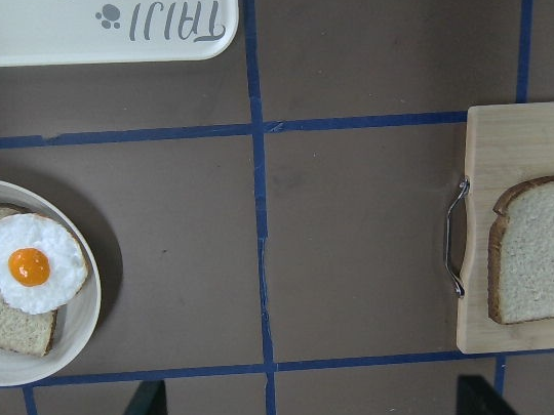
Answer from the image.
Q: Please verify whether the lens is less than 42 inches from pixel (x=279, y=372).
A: Yes.
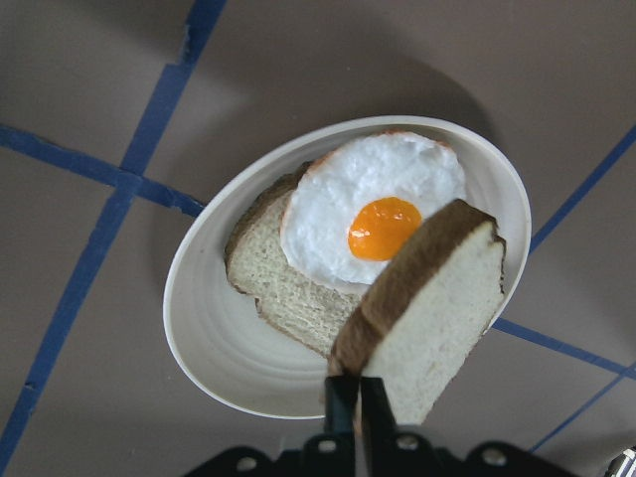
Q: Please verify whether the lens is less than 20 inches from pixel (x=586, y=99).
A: Yes.
